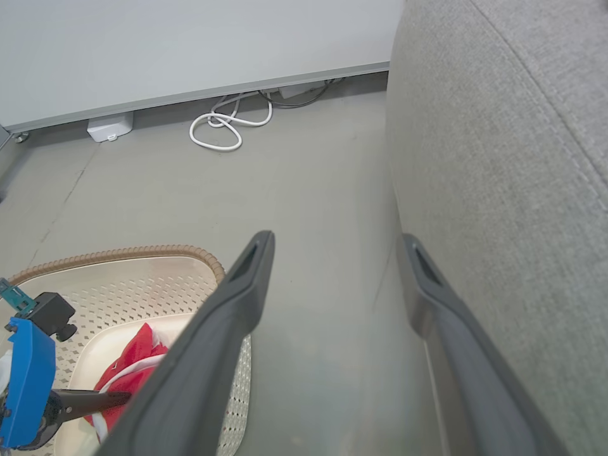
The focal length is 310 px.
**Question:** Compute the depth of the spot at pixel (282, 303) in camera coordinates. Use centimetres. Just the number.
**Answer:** 45.6

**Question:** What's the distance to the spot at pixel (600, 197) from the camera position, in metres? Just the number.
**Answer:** 0.096

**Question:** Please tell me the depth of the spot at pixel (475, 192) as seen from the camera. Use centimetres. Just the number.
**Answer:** 15.2

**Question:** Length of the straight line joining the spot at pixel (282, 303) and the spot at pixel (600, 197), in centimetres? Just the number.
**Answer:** 40.3

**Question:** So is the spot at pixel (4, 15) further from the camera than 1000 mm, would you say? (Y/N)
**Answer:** N

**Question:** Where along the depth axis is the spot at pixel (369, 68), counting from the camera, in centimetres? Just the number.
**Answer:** 63.3

